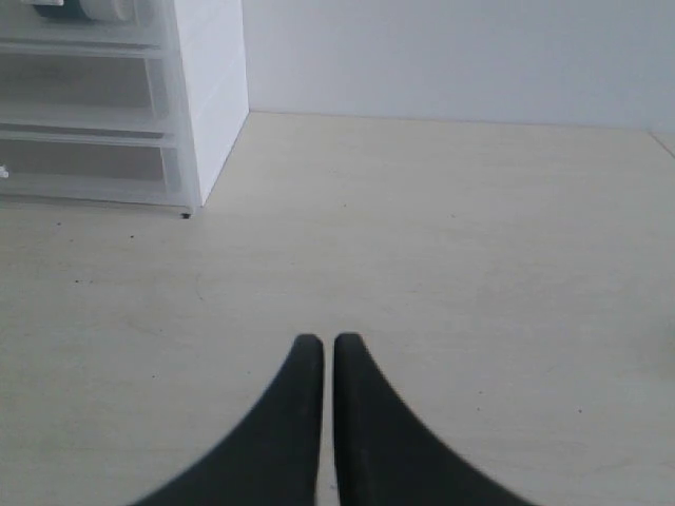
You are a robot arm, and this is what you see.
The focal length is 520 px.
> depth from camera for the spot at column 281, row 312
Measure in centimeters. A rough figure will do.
38 centimeters
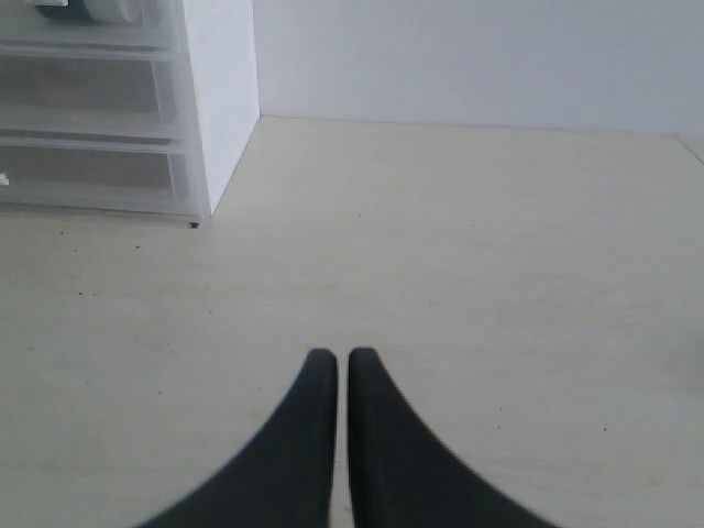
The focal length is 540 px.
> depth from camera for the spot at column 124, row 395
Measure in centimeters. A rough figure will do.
33 centimeters
